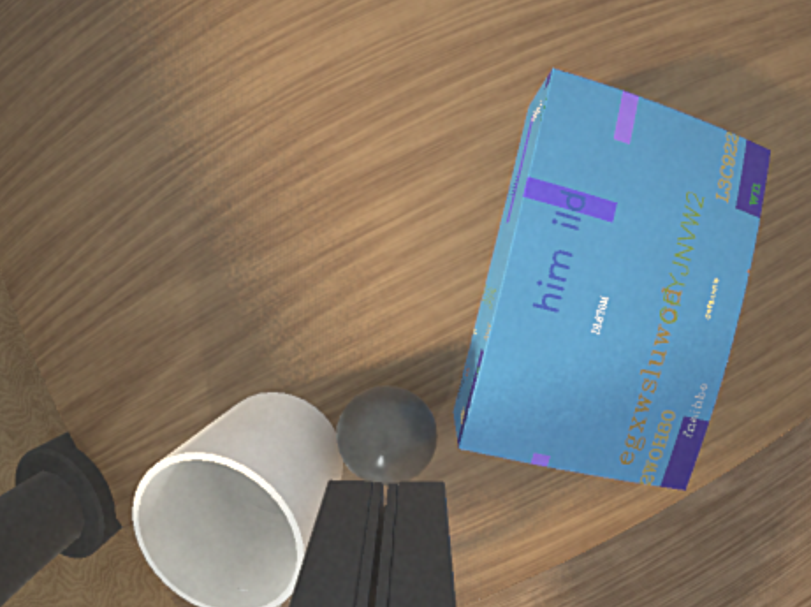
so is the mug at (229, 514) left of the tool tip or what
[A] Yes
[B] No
A

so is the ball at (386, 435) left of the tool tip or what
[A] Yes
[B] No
A

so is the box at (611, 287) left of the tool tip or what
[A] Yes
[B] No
B

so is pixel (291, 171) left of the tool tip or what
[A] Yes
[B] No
A

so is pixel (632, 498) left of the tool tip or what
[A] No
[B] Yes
A

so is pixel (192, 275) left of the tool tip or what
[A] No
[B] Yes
B

